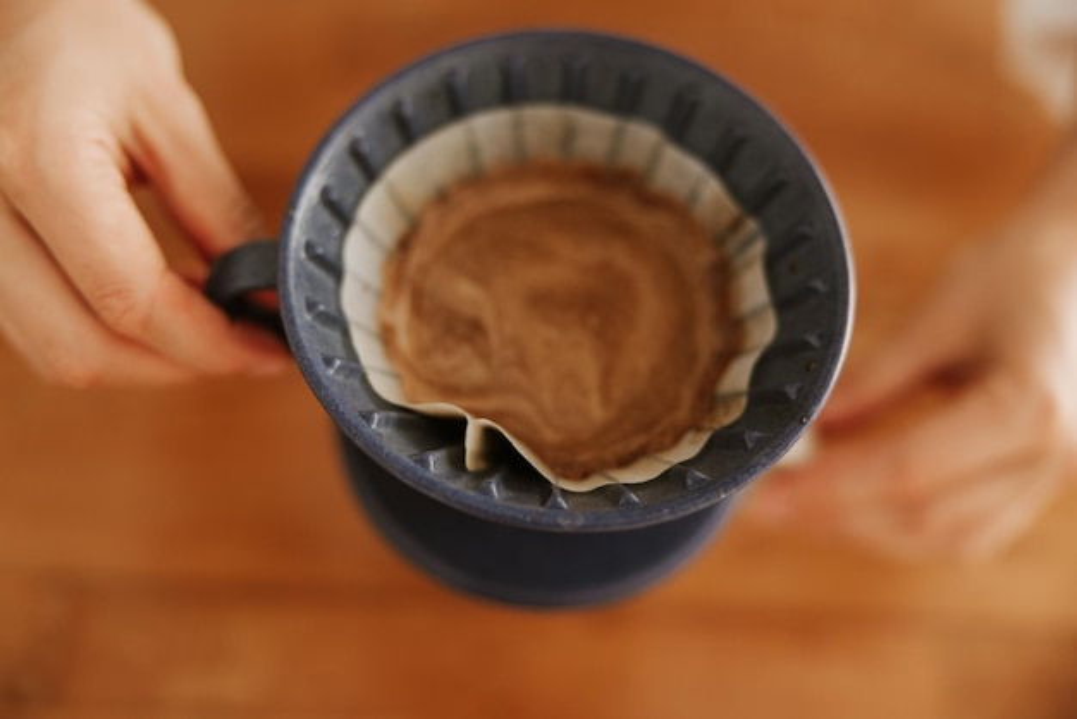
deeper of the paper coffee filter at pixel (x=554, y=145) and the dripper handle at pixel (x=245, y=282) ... The paper coffee filter.
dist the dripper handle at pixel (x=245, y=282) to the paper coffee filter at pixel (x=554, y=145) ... 3.3 inches.
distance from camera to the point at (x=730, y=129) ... 12.6 inches.
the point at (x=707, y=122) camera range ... 12.7 inches.
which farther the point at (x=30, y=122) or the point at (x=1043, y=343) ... The point at (x=1043, y=343).
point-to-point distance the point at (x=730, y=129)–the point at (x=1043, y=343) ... 4.0 inches.
